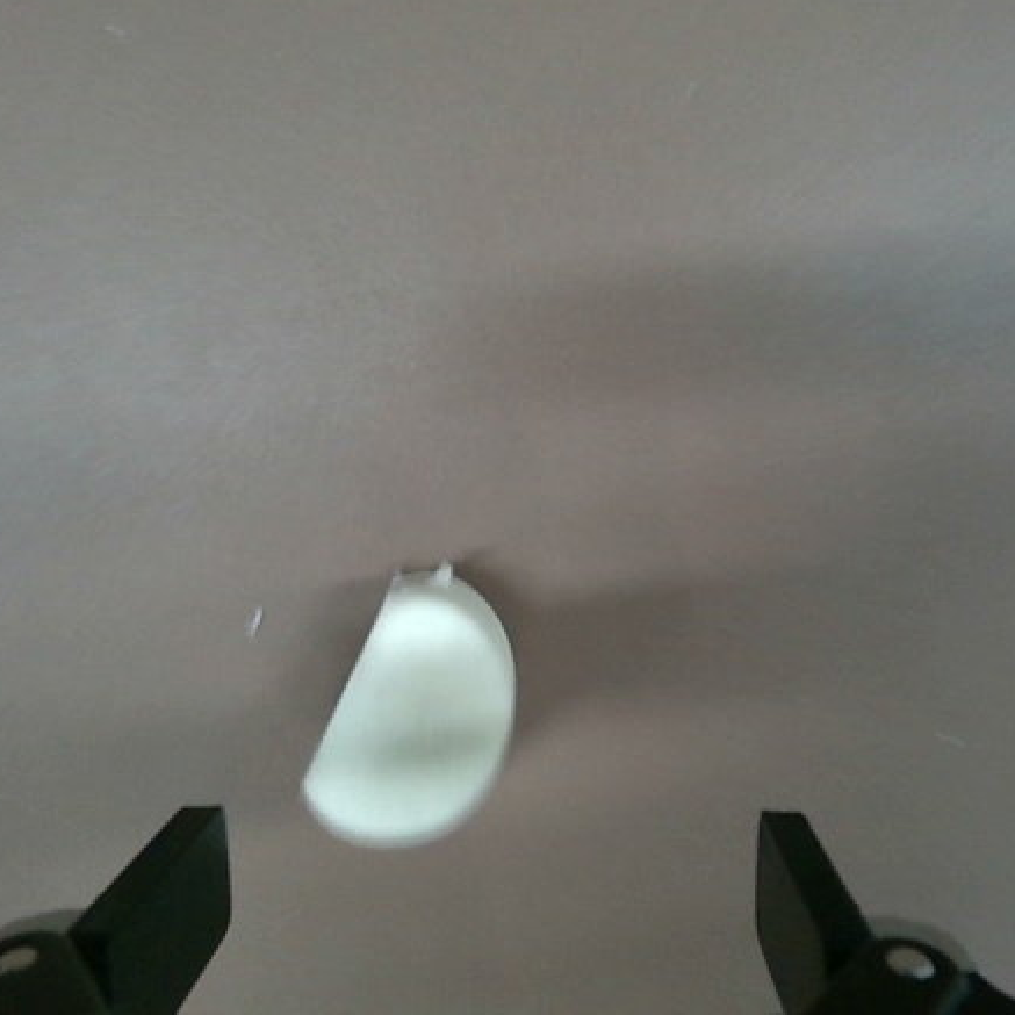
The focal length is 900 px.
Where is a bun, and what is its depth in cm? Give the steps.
Location: (414, 723)
Opposite edges: (349, 680), (507, 752)
Apparent size = √((507 - 349)² + (752 - 680)²) = 174 px
True size ≈ 4.2 cm
Depth = focal length · true size / apparent size = 900 · 4.2 / 174 = 21.7 cm
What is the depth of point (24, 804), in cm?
24.0
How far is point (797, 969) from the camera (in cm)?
12.6
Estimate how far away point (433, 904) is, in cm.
25.3
